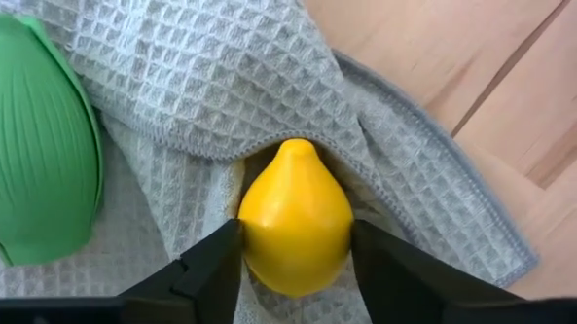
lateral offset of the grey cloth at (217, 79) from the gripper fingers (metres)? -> left: 0.027 m
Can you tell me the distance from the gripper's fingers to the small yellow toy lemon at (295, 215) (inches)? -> 0.6 in
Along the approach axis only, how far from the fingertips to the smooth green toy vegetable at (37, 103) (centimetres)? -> 0.9 cm
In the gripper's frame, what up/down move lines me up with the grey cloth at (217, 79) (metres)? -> up: 0.050 m
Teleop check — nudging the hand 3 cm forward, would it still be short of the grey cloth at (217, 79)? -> no
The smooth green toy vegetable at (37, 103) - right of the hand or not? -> no
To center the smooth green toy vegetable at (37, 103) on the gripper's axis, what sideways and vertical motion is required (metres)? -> left: 0.087 m / up: 0.043 m
